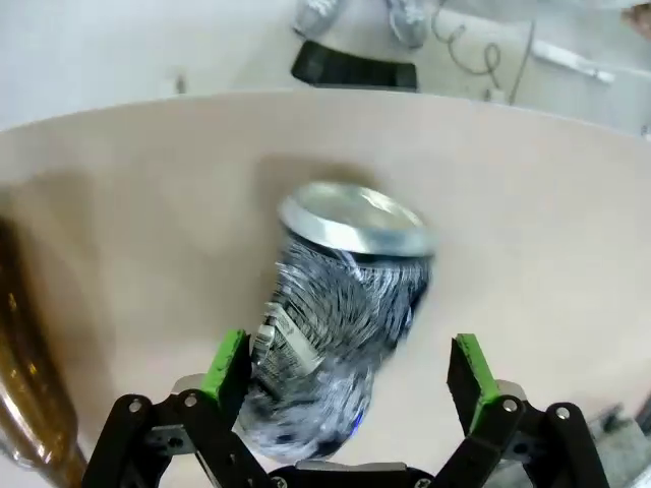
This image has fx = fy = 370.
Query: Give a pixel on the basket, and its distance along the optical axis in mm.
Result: The camera can't see the basket from here.
Query: Say whether the tabletop seen at <528, 203> is located less than 80 mm from the camera that shot this.
Result: Nope.
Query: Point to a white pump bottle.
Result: This image doesn't seem to have a white pump bottle in it.
Query: Estimate the camera's range to the silver can.
Result: The range from the camera to the silver can is 124 mm.
Query: Find the brown bottle and give the pixel.
Result: <25, 386>
Query: I need to know if pixel <339, 391> is closer than 200 mm to the camera.
Result: Yep.
